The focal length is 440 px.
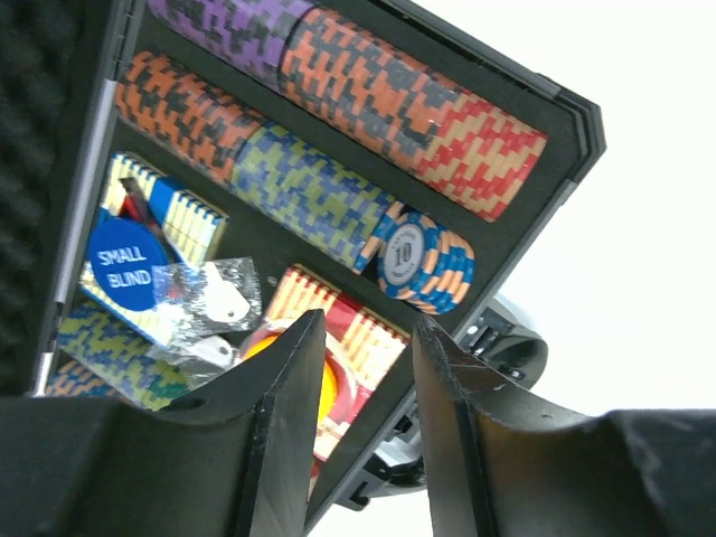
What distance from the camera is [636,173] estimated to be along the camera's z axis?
0.674 ft

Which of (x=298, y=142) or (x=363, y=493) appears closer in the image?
(x=298, y=142)

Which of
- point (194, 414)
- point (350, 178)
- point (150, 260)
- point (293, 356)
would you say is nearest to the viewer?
point (194, 414)

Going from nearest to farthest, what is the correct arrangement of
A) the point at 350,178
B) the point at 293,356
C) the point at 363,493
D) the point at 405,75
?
1. the point at 293,356
2. the point at 405,75
3. the point at 350,178
4. the point at 363,493

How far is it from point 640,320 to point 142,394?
0.909 ft

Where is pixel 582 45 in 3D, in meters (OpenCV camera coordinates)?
(0.099, -0.102, 0.196)

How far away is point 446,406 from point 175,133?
0.17 m

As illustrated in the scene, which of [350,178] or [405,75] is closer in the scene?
[405,75]

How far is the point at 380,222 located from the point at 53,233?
0.20m

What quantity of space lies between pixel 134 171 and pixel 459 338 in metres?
0.18

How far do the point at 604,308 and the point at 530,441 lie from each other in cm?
21.5

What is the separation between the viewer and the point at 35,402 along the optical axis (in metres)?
0.04

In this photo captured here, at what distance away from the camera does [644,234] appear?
21.2cm

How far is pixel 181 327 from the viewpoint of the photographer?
224mm

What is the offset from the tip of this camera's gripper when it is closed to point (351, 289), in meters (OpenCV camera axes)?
(-0.007, -0.010, 0.059)

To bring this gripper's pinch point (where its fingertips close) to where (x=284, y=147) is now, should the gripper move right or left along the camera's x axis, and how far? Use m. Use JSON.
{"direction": "left", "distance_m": 0.035}

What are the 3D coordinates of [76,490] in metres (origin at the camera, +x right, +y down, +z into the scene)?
(-0.021, 0.016, 0.031)

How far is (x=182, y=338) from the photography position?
228 mm

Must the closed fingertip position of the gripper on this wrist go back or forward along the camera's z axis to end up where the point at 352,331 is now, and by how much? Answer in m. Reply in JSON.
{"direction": "forward", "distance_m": 0.056}

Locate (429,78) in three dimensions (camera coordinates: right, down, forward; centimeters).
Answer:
(2.5, -7.2, 16.4)

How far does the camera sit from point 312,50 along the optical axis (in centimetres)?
16.5

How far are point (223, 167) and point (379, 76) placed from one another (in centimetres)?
7.8

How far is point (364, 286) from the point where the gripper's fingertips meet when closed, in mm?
58

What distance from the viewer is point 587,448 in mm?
36

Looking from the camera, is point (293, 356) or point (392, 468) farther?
point (392, 468)

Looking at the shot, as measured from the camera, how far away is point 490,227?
18.1 cm

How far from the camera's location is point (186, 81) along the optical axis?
0.634ft
